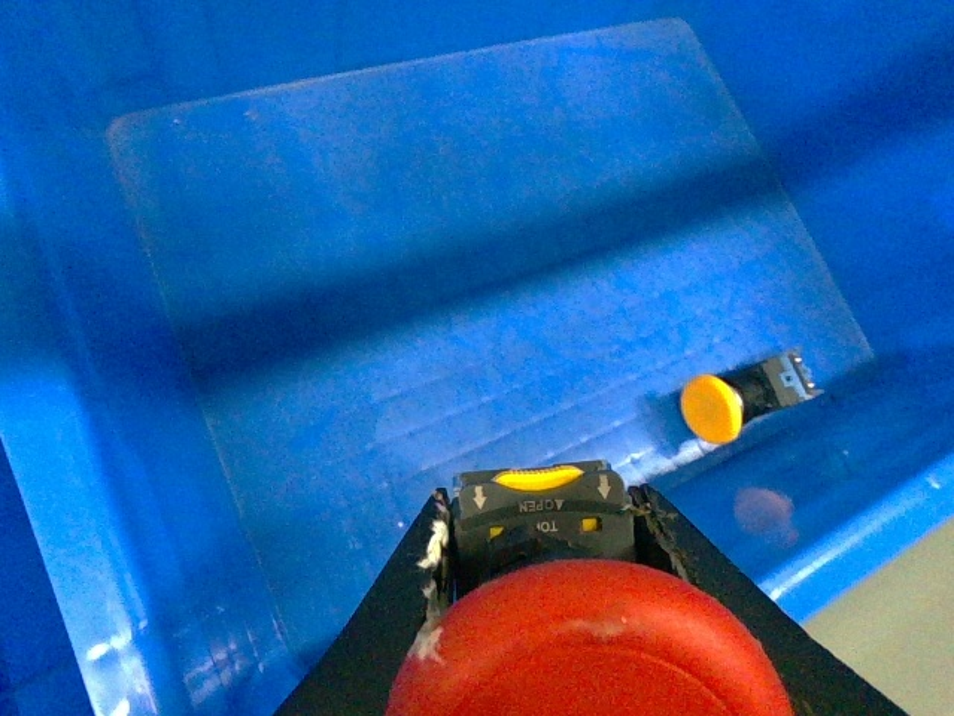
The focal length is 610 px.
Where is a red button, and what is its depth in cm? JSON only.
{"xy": [574, 637], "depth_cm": 5.8}
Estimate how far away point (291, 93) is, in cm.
33.3
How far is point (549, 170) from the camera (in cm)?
37.4
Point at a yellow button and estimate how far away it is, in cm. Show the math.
Position in the image: (710, 402)
Opposite edges: (712, 376), (712, 442)
Size in the image = 442 - 376 = 66 px
Actual size ≈ 3.6 cm
Distance from the camera = focal length × actual size / size in the image = 610 × 3.6 / 66 = 33.3 cm
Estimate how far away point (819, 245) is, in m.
0.414
